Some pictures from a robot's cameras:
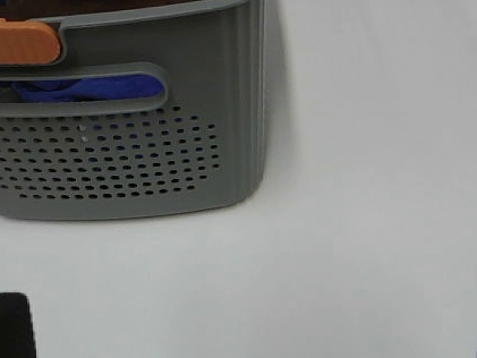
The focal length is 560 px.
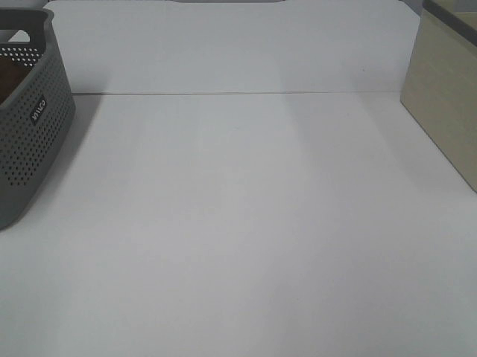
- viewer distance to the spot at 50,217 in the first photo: 44.3 centimetres
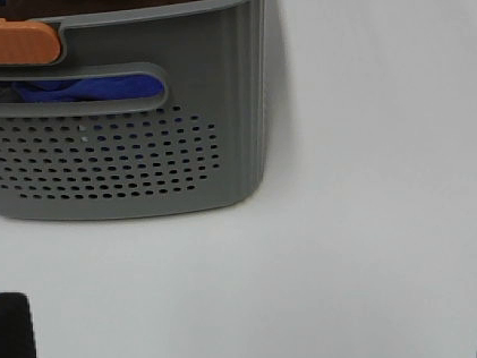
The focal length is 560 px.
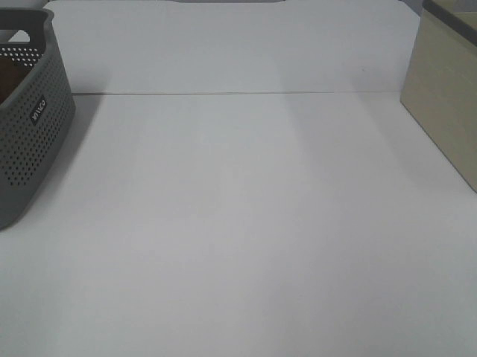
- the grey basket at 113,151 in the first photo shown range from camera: 37.9 centimetres
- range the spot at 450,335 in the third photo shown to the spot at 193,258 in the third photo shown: 18.9 centimetres
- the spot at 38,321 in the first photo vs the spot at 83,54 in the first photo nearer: the spot at 83,54 in the first photo
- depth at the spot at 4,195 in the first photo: 42.2 centimetres
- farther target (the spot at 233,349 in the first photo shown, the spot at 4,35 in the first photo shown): the spot at 233,349 in the first photo shown
